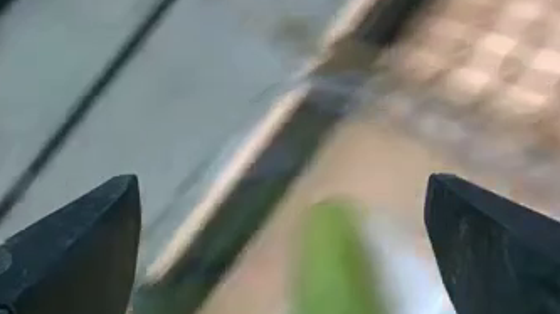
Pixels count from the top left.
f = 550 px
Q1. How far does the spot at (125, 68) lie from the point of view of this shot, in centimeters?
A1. It's 176.9cm away.

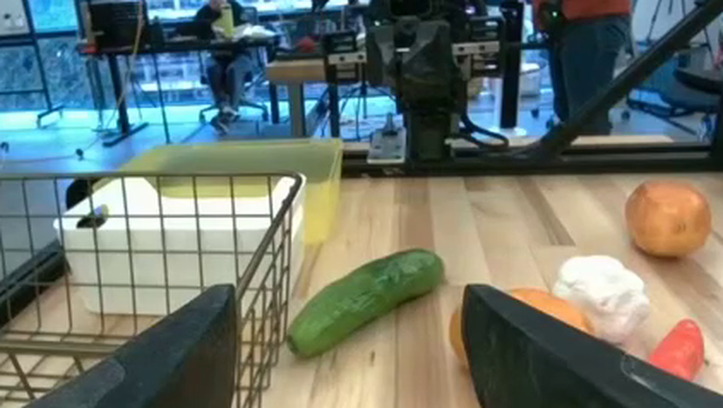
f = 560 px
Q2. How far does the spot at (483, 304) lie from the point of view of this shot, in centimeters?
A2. It's 9.8cm away.

